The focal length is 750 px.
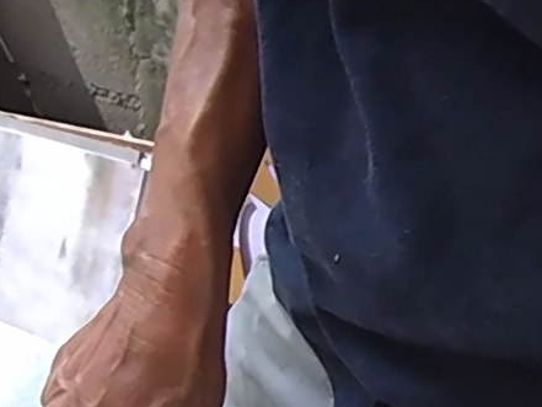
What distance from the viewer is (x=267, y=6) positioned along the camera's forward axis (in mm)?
309

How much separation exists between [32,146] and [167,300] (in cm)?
97.9

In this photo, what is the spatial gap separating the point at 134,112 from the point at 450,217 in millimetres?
1075

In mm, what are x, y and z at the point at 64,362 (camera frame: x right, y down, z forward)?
(-95, 73, 335)

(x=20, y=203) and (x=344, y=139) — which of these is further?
(x=20, y=203)

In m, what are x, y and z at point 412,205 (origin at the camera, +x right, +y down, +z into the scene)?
(0.048, 0.001, 0.257)

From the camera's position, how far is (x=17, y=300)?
1.24 meters

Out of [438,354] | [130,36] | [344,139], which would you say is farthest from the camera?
[130,36]

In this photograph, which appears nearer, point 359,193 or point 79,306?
point 359,193

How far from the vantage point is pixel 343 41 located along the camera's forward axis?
0.28 meters

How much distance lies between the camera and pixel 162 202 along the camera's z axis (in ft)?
1.07

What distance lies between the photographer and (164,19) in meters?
1.10

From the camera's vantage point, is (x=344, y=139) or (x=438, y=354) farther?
(x=344, y=139)

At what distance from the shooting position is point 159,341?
1.017 feet

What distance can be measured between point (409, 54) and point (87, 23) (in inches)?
39.77

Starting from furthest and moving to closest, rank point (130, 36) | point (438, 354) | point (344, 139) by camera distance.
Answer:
point (130, 36), point (344, 139), point (438, 354)

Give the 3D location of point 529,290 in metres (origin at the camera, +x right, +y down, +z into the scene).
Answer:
(0.080, 0.027, 0.233)

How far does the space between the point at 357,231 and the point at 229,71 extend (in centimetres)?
10.2

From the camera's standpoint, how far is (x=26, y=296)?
1234mm

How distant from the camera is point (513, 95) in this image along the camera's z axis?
0.23 meters

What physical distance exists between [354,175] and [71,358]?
156 millimetres

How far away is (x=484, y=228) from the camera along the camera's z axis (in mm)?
242

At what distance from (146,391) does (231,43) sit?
156 mm
